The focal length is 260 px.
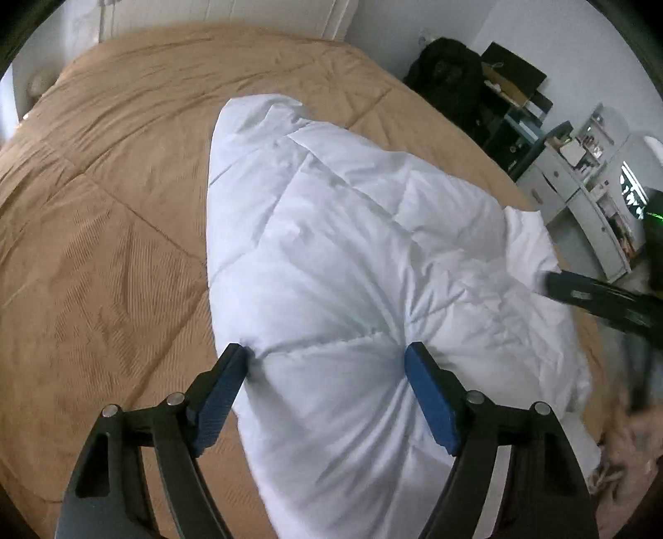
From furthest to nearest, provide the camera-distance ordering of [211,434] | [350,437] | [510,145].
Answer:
[510,145]
[350,437]
[211,434]

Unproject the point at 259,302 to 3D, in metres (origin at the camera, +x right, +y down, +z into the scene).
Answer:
(-0.034, 0.014, 0.123)

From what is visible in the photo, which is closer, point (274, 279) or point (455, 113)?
point (274, 279)

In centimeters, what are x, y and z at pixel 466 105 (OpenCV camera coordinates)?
(86.9, -105.7, 117.1)

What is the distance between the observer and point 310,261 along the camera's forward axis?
0.132 metres

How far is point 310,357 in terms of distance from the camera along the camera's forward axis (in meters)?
0.111

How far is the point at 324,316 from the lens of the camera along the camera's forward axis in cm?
11.8

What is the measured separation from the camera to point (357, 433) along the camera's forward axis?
0.094 metres

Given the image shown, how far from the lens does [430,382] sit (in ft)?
0.277

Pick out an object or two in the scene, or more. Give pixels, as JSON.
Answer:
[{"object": "white puffy jacket", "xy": [352, 257]}]

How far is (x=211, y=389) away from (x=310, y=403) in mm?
45

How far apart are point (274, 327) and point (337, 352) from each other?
0.103 feet

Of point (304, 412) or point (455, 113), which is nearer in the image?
point (304, 412)

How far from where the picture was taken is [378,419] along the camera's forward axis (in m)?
0.098

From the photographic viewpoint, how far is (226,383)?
88 mm

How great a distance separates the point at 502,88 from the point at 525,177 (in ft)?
2.305

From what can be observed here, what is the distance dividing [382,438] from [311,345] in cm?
5.4

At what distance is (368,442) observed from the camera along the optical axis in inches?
3.63
